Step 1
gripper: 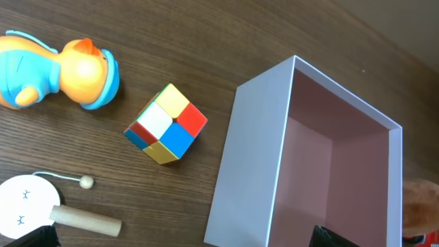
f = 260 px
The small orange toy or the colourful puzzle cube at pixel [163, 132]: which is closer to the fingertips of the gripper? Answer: The colourful puzzle cube
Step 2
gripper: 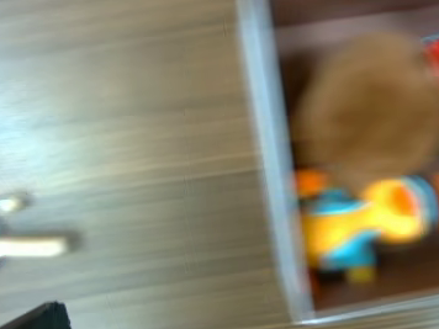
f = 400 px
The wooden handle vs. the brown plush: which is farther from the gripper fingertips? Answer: The wooden handle
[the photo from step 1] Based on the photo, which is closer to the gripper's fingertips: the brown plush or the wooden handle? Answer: The wooden handle
